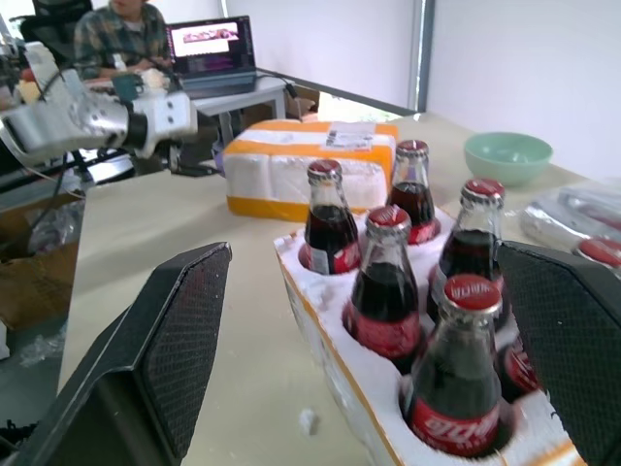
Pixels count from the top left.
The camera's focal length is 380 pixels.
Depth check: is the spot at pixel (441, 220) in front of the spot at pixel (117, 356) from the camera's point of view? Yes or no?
no
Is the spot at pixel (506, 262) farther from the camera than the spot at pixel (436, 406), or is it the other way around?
the spot at pixel (436, 406)
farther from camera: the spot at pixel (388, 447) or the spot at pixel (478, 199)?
the spot at pixel (478, 199)
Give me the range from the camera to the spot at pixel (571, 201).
513 millimetres
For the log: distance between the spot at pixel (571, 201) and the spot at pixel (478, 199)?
353 millimetres
